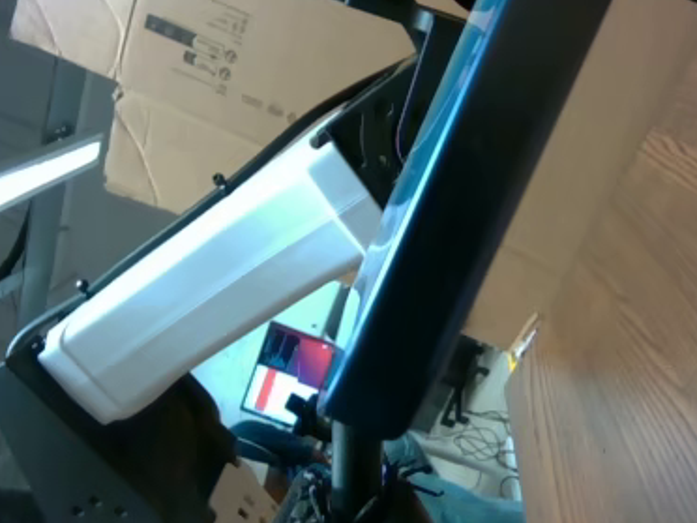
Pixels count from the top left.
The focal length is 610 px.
Given the spot at pixel (x=208, y=310) and the spot at pixel (x=385, y=493), return the one farther from the camera.
(A) the spot at pixel (x=208, y=310)
(B) the spot at pixel (x=385, y=493)
(A)

Now find how far the spot at pixel (x=385, y=493) is from the spot at pixel (x=162, y=454).
(A) 56.7 cm
(B) 28.2 cm
(B)

Depth estimate for the spot at pixel (x=686, y=49), please.
(A) 74.6 cm
(B) 47.9 cm
(A)

Can you tell me whether the spot at pixel (x=690, y=195) or the spot at pixel (x=162, y=454) is closer to the camera?
(A) the spot at pixel (x=162, y=454)
(B) the spot at pixel (x=690, y=195)
(A)

Which sits further from the lens, the spot at pixel (x=621, y=469) or the spot at pixel (x=210, y=345)?
(A) the spot at pixel (x=621, y=469)
(B) the spot at pixel (x=210, y=345)
(A)

How far would I have to move to get from the spot at pixel (x=210, y=345) to the spot at pixel (x=208, y=310) in a straight line (cm)?
1.9 cm.

What's the as-the-crow-flies distance from the spot at pixel (x=690, y=195) to the spot at pixel (x=621, y=469)?
(A) 28.3 cm
(B) 76.8 cm
(C) 46.6 cm
(A)

